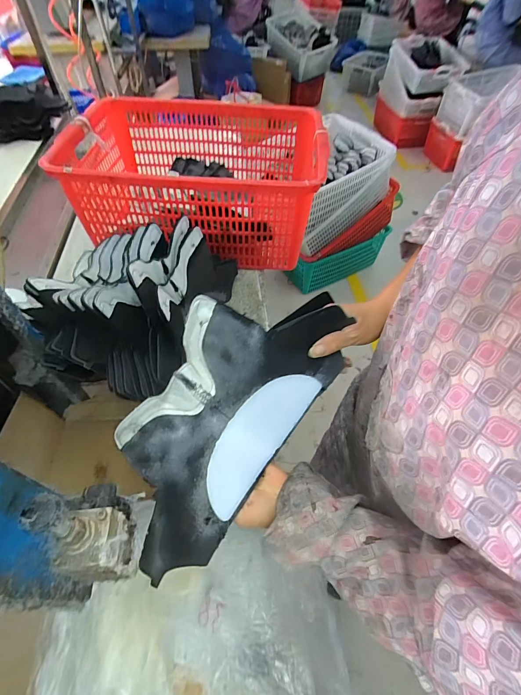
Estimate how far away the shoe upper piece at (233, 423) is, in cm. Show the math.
Edges: (333, 304), (143, 573)
Real size ≈ 40.4 cm
Size in pixels = √((333 − 143)² + (573 − 304)²) = 329 px
Focal length ≈ 350 px
Depth = focal length × real size / size in pixels = 350 × 40.4 / 329 = 43.0 cm
